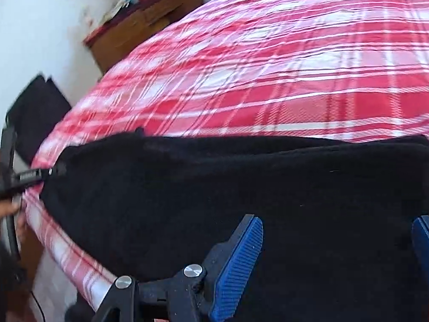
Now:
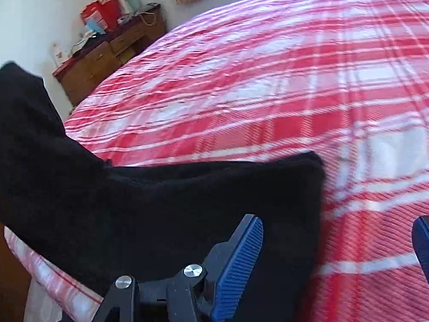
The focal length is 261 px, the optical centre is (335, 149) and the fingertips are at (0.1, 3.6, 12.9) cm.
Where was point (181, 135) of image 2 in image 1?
[235, 104]
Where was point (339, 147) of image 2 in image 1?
out of view
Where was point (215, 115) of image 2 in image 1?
[276, 84]
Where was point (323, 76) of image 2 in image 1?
[399, 53]
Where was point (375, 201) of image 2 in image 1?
out of view
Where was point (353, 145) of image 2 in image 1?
out of view
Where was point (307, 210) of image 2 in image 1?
[425, 203]
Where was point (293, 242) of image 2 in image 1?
[400, 240]
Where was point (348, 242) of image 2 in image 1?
out of view
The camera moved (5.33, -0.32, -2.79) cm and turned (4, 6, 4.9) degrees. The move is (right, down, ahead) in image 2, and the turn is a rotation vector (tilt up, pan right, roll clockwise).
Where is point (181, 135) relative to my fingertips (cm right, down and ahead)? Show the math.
Same point in image 1: (235, 104)
Lens distortion: too large to triangulate
Estimated depth ~ 29.6 cm
Right of the camera ~ -20.0 cm
Down from the camera ~ -1.7 cm
Offset = (right, down, depth) - fingertips = (-20.0, -1.7, 29.6) - (0.1, 3.6, 12.9) = (-20.1, -5.3, 16.7) cm
Is that point where the fingertips would close? no
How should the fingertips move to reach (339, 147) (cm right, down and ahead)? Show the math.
Same point in image 1: out of view, so can't triangulate
Estimated depth ~ 21.2 cm
Right of the camera = (x - centre x) * depth / focal length = (339 - 335) * 21.2 / 261 = 0.3 cm
Down from the camera = (y - centre y) * depth / focal length = (147 - 149) * 21.2 / 261 = -0.2 cm
Offset = (right, down, depth) - fingertips = (0.3, -0.2, 21.2) - (0.1, 3.6, 12.9) = (0.2, -3.8, 8.3) cm
Is that point where the fingertips would close? no
